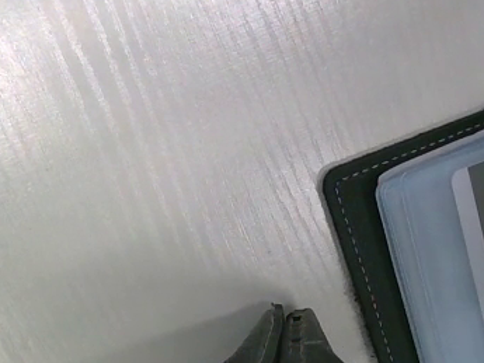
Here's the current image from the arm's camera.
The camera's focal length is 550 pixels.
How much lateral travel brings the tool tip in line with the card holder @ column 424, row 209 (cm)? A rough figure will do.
right: 4 centimeters
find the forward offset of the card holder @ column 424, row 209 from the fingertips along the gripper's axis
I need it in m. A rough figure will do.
0.02 meters
